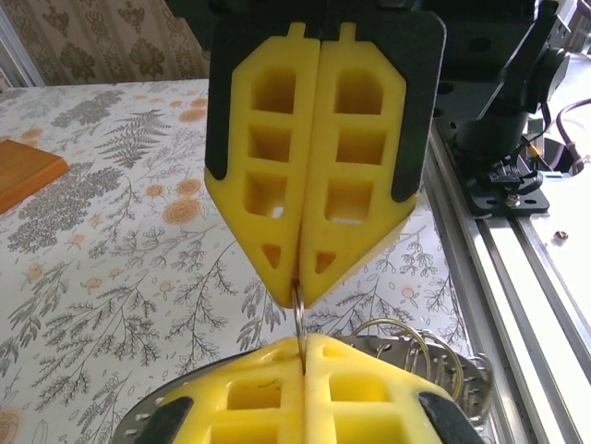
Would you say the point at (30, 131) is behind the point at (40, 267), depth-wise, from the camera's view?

yes

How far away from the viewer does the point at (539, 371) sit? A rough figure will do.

about 236 mm

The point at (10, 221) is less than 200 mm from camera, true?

no

